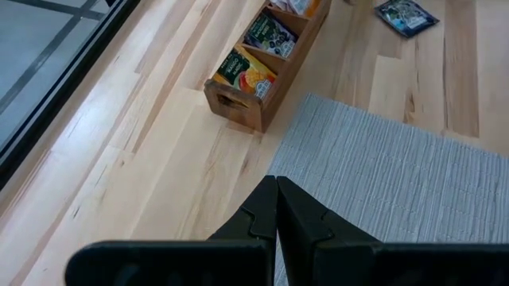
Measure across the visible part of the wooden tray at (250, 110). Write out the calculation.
Actual size ≈ 8.7 cm
Opposite edges: (239, 39), (298, 70)
Size in the image = √((298 - 239)² + (70 - 39)²) = 67 px
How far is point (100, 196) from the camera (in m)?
0.307
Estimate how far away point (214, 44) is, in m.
0.400
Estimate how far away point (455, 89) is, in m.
0.341
